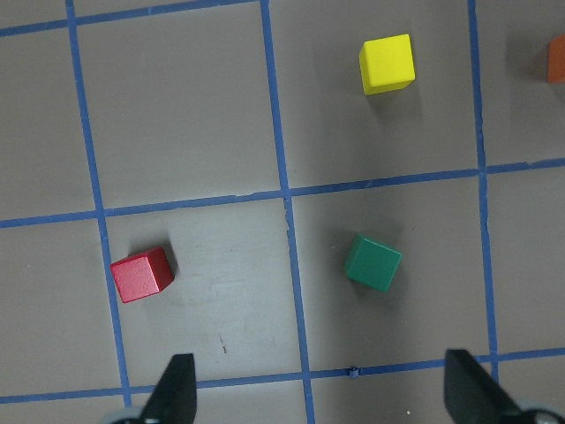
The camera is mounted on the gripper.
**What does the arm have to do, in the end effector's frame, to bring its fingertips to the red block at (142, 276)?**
left: 181 mm / down: 51 mm / forward: 313 mm

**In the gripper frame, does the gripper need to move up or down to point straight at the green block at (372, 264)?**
down

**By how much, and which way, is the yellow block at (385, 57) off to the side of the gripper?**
right: 94 mm

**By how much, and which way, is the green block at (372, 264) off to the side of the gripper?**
right: 84 mm

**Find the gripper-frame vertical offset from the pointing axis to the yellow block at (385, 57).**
up: 193 mm

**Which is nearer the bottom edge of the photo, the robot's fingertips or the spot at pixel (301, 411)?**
the spot at pixel (301, 411)

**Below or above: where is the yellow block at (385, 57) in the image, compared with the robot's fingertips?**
above

